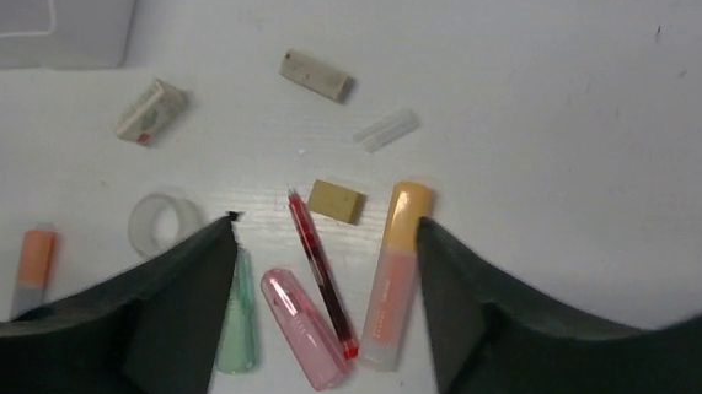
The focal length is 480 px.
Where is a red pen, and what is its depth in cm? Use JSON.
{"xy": [304, 226], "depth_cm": 33.0}
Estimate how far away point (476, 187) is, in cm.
30.5
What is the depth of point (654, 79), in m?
0.285
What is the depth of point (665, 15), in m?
0.290
